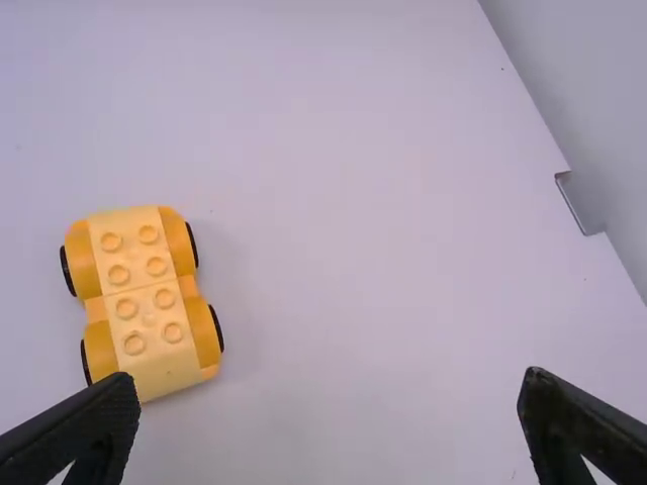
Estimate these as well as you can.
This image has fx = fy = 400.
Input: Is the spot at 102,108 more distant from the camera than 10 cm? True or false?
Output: true
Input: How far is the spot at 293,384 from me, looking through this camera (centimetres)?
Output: 22.2
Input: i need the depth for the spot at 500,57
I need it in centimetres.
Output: 41.4
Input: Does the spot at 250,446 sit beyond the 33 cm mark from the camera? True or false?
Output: false
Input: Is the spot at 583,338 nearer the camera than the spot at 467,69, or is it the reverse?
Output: spot at 583,338
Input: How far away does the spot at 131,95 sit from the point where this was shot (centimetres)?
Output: 25.4
